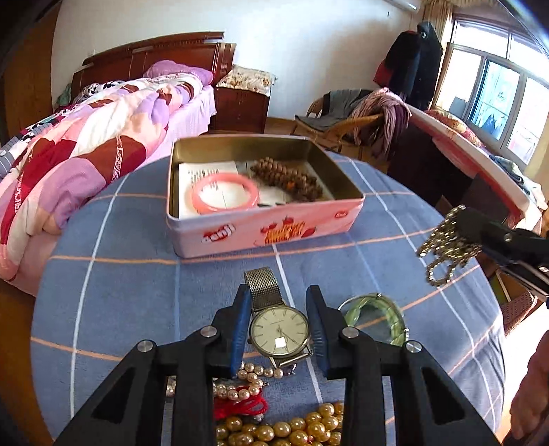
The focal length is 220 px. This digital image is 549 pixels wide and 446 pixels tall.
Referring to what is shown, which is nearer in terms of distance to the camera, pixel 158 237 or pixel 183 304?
pixel 183 304

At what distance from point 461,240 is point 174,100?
1236 mm

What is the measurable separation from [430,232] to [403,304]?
155 millimetres

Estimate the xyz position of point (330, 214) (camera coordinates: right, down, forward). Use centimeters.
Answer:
(5.5, -0.9, 20.8)

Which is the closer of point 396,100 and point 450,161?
point 396,100

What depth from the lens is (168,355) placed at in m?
0.064

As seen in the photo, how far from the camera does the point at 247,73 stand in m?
1.709

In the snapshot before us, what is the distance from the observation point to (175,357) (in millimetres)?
65

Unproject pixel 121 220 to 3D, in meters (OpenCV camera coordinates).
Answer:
(-0.162, -0.005, 0.187)

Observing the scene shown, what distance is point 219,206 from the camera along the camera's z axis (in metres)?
0.230

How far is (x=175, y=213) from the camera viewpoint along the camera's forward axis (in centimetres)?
20.2

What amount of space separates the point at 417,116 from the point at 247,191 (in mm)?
1496

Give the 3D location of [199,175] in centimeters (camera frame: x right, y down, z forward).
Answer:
(-9.7, -6.2, 26.2)

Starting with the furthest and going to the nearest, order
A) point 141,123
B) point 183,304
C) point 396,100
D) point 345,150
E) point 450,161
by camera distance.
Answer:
point 345,150 → point 450,161 → point 396,100 → point 141,123 → point 183,304

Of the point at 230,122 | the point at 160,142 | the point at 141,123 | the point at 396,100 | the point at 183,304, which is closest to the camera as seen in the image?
the point at 183,304

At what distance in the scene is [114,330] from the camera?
11.3 cm

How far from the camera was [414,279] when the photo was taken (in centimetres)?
20.1

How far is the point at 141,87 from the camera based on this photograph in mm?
1119

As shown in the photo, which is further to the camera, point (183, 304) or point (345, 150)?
point (345, 150)

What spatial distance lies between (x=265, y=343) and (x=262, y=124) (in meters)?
2.160

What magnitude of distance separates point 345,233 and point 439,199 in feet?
5.860

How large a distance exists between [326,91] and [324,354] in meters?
2.644

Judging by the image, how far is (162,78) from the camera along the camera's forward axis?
1.274m
